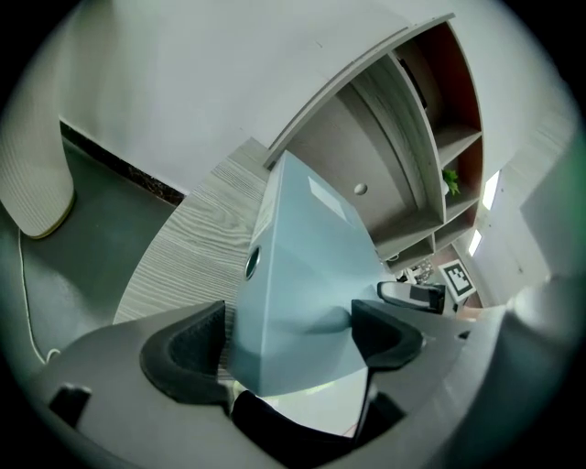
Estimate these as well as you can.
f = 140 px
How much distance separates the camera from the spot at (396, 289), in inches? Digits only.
5.3

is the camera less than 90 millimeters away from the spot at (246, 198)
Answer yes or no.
no

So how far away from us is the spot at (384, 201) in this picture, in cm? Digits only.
49.3

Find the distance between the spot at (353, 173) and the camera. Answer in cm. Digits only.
41.1

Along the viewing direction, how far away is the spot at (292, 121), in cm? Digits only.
29.8

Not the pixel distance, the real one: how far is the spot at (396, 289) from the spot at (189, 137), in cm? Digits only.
60.0

